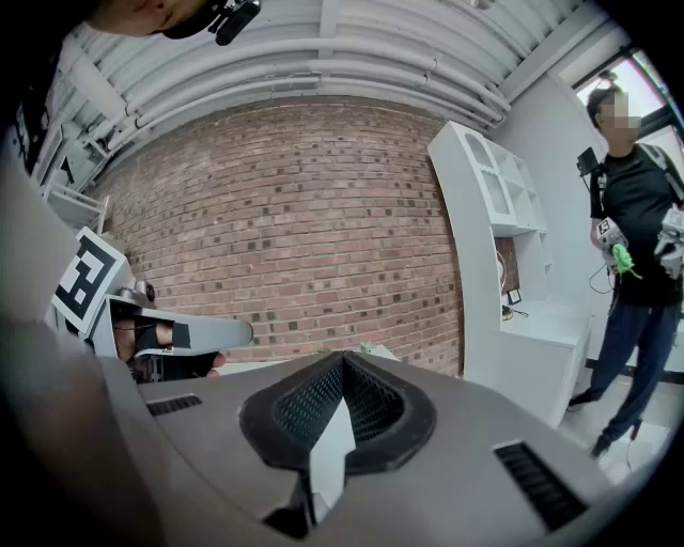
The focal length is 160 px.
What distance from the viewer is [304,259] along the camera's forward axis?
77.3cm

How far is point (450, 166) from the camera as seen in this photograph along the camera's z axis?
74.3 centimetres

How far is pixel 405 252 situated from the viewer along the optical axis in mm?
855

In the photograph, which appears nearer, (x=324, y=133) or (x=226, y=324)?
(x=226, y=324)

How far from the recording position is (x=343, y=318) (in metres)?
0.778

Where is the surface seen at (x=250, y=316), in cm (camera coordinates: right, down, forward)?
(-47.1, 22.3, 71.3)

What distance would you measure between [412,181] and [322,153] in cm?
58.4

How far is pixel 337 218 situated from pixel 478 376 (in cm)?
120.6

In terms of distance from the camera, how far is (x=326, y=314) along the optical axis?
76.8cm

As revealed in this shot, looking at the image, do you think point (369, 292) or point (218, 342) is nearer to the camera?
point (218, 342)

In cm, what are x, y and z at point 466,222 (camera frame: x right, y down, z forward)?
(65.5, -26.7, 73.1)

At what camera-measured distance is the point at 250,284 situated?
2.381ft

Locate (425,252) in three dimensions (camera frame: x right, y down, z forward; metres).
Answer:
(0.467, -0.112, 0.875)

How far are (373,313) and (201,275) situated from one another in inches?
36.96

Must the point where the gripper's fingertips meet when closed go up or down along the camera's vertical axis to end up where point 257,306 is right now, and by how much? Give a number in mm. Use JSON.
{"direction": "down", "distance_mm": 116}

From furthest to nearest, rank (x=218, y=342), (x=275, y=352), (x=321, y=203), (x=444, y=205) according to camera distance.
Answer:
(x=444, y=205), (x=321, y=203), (x=275, y=352), (x=218, y=342)

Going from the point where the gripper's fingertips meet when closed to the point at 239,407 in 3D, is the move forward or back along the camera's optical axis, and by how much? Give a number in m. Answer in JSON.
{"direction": "back", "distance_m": 0.065}

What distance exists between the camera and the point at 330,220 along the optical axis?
80.7 centimetres

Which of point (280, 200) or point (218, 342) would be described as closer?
point (218, 342)

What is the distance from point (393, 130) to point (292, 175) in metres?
0.835

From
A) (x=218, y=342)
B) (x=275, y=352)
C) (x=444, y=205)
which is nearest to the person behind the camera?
(x=218, y=342)

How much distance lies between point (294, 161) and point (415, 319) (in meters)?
1.138

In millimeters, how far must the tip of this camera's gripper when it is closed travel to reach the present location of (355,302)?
696

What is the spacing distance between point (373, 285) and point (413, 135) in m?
1.191

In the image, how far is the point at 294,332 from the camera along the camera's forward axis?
29.08 inches

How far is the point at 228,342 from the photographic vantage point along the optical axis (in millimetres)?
113

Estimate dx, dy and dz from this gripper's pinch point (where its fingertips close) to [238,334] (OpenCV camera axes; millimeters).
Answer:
(-89, 4, 17)
